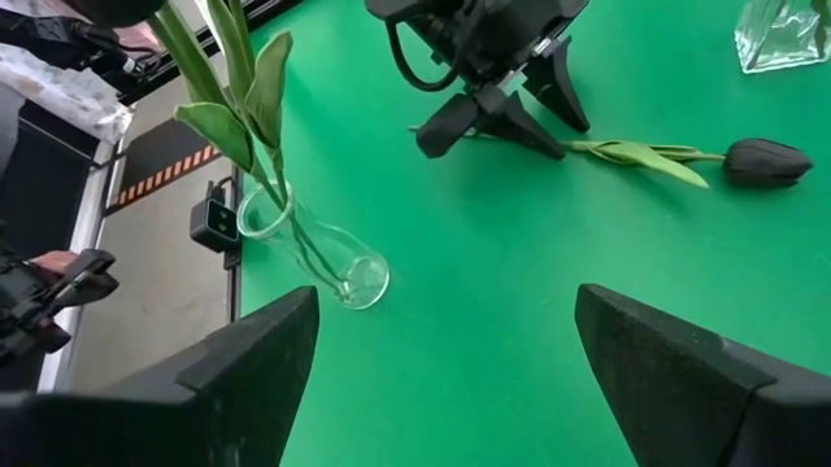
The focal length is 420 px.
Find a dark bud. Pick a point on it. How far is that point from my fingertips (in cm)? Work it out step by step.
Where the fingertips would meet: at (455, 305), depth ≈ 10.9 cm
Dark bud: at (766, 164), depth ≈ 29.5 cm
Forward = object depth − fingertip depth = 29.5 − 10.9 = 18.6 cm
Right of the fingertips ≈ 23.8 cm
Down from the fingertips ≈ -6.7 cm
Straight-line distance = √(forward² + right² + down²) = √(18.6² + 23.8² + (-6.7)²) = 30.9 cm
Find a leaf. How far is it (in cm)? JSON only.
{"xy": [209, 117], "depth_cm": 15.5}
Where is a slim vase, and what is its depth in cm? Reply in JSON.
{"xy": [347, 270], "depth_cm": 41.6}
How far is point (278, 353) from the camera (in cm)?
7.9
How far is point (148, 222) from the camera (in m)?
2.309
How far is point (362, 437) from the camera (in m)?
0.351
